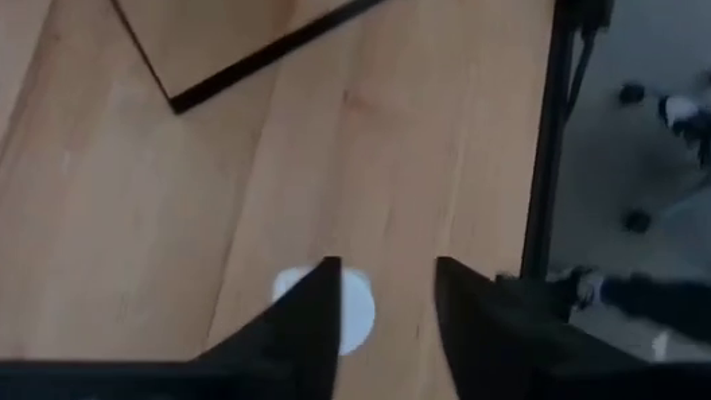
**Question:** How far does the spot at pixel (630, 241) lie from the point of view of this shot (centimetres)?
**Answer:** ~33.3cm

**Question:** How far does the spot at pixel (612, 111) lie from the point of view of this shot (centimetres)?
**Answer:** ~34.1cm

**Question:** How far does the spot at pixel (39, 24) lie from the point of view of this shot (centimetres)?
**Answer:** ~25.5cm

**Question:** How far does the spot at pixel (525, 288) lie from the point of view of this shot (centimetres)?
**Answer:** ~30.5cm

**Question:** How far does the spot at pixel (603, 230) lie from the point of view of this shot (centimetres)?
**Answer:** ~32.8cm

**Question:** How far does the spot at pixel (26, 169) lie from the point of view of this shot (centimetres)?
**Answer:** ~24.4cm

